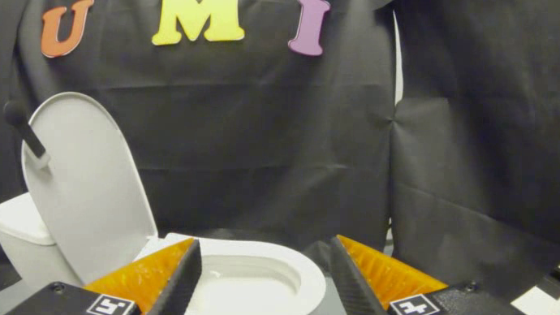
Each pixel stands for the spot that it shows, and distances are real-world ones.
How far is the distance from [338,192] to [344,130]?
0.32 metres

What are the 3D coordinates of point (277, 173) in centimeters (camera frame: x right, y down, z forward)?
(-0.9, 8.1, 115.9)

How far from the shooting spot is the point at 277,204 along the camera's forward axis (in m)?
1.21

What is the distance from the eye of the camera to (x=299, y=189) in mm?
1187

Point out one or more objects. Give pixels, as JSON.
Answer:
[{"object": "tank", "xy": [19, 234]}, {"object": "bowl", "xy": [250, 295]}, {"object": "dark handle", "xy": [24, 130]}]

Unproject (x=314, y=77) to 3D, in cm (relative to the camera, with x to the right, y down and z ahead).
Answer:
(14.9, -38.6, 105.6)

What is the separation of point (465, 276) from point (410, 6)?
43.62 inches

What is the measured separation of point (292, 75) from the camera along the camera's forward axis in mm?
1035

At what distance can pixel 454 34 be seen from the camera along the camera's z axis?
1.863ft

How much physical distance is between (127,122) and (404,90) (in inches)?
46.02

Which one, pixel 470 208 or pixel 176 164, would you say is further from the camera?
pixel 176 164

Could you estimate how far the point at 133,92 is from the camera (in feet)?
3.03

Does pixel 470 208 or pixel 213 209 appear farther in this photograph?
pixel 213 209

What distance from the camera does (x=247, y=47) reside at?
3.154 feet

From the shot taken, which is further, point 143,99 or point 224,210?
point 224,210

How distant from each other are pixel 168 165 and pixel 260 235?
584mm

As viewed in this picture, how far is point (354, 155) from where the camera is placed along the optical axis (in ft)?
3.63

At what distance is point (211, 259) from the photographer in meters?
0.58
